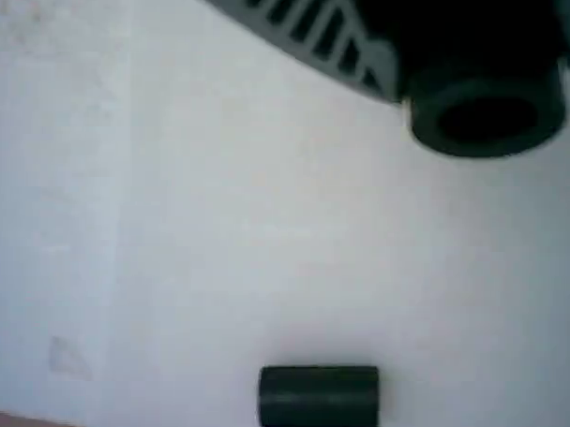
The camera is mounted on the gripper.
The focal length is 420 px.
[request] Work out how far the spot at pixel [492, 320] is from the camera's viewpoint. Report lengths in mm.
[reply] 177
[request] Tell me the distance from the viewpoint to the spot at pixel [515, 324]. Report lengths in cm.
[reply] 17.6
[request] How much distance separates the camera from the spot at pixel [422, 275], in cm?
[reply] 18.0
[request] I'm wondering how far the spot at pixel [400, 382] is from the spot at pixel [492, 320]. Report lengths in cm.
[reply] 4.7
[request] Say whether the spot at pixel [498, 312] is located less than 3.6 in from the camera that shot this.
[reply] nope
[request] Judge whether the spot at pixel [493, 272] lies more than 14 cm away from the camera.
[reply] yep
